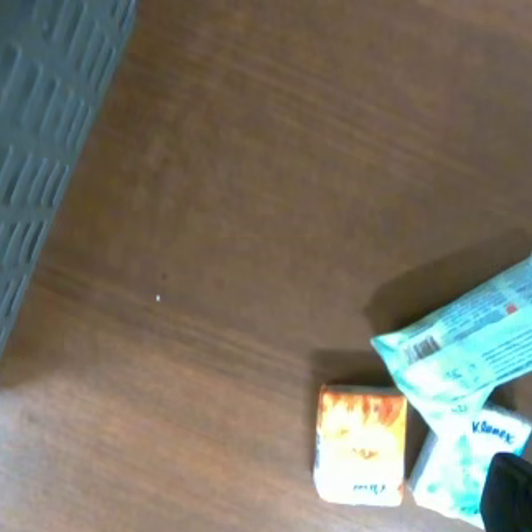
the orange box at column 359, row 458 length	78 millimeters
